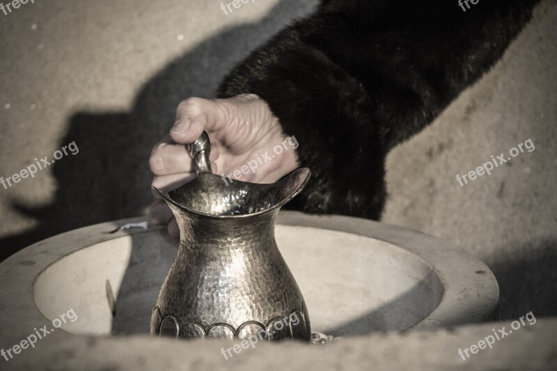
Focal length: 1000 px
Now determine: pixel (x=294, y=93) or the hammered metal pitcher at (x=230, y=259), which is farther from the camera? Reply in plain English. -> Pixel (x=294, y=93).
Now determine: pixel (x=489, y=53) or pixel (x=233, y=286), which is farther from the camera? Reply in plain English. -> Pixel (x=489, y=53).
How far does the camera sit from pixel (x=392, y=123)? No need to be exact. Reply in plain English. -> Estimated at 1.01 m.
